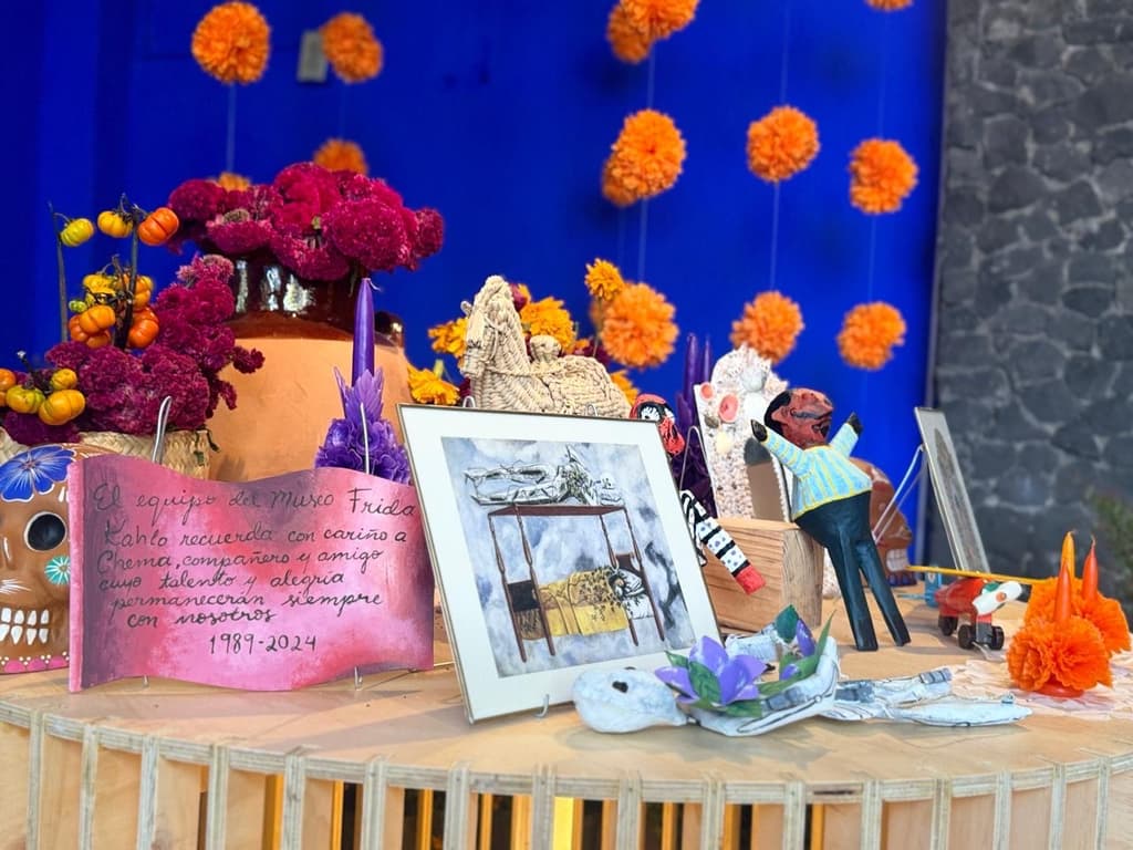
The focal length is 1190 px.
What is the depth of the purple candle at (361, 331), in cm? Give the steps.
Edges: (363, 278), (363, 374)
Physical span ≈ 9.4 cm
Span in pixels = 374 − 278 = 96 px
Depth = focal length × physical span / span in pixels = 1190 × 9.4 / 96 = 116.5 cm
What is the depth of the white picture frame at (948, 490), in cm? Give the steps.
Edges: (926, 408), (973, 570)
Physical span ≈ 21.1 cm
Span in pixels = √((973 − 926)² + (570 − 408)²) = 169 px
Depth = focal length × physical span / span in pixels = 1190 × 21.1 / 169 = 148.6 cm
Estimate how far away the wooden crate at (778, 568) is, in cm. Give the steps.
Edges: (702, 574), (824, 574)
Physical span ≈ 12.6 cm
Span in pixels = 824 − 702 = 122 px
Depth = focal length × physical span / span in pixels = 1190 × 12.6 / 122 = 122.9 cm
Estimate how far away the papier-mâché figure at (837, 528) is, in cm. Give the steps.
Edges: (789, 389), (906, 645)
Physical span ≈ 28.3 cm
Span in pixels = √((906 − 789)² + (645 − 389)²) = 281 px
Depth = focal length × physical span / span in pixels = 1190 × 28.3 / 281 = 119.8 cm
